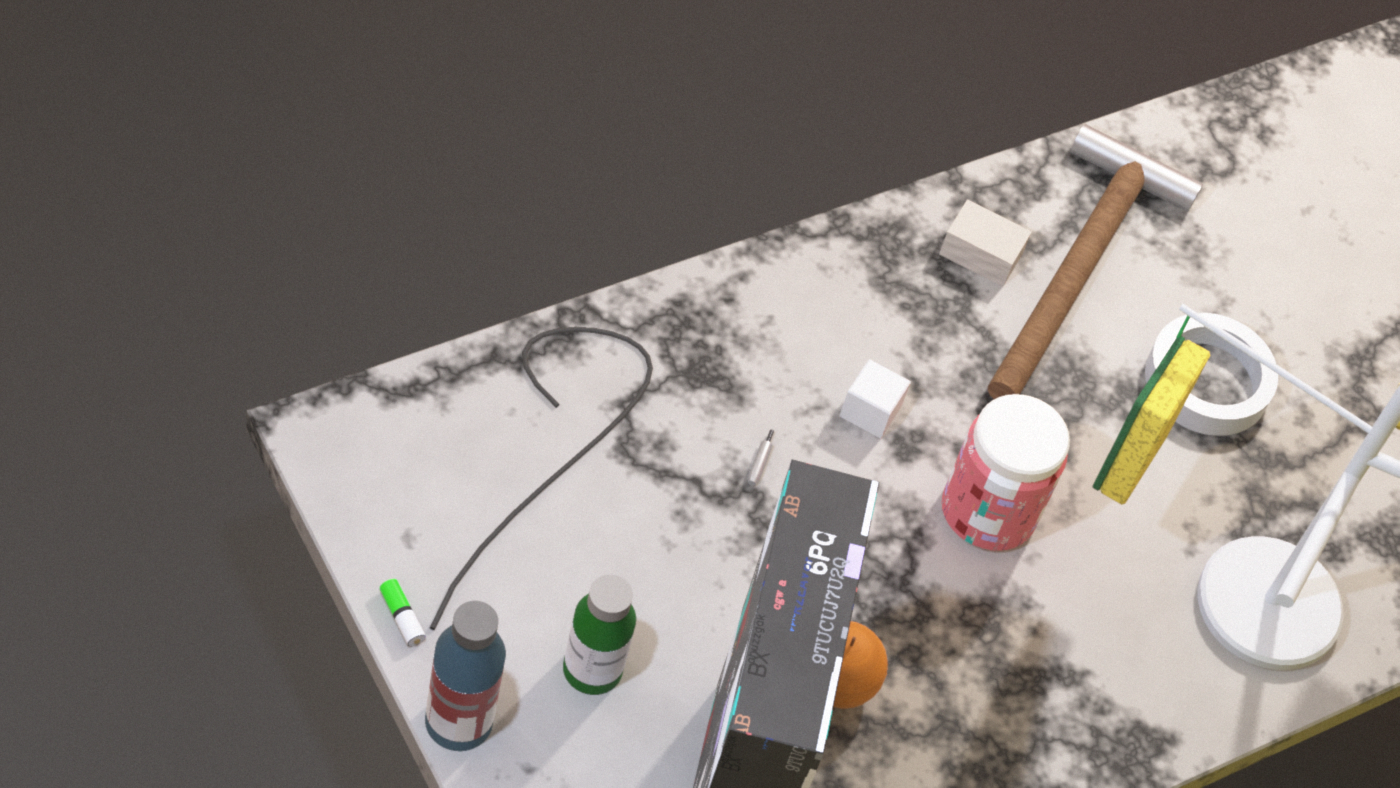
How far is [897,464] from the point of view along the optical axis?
6.931 feet

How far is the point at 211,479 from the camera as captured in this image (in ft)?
9.053

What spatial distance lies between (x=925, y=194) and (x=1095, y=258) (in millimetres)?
150

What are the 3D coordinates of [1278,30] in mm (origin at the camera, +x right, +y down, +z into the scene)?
(700, -440, 3331)

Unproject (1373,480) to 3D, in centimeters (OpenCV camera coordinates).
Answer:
(53.1, 6.8, 217.2)

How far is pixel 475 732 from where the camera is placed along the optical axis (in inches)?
74.94

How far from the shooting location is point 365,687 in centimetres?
265.6

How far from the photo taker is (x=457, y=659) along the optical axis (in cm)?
183.0

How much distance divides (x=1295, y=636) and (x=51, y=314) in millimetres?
1384

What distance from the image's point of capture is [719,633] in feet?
6.582

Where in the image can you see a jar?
(1006, 472)

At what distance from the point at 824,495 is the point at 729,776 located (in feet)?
0.610

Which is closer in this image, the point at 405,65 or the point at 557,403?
the point at 557,403

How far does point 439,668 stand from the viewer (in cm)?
184.5

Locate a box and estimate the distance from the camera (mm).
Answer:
(790, 636), 1658 mm

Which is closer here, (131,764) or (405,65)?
(131,764)

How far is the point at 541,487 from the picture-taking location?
2.048 metres

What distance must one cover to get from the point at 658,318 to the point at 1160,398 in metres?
0.439

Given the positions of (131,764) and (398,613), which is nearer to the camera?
(398,613)
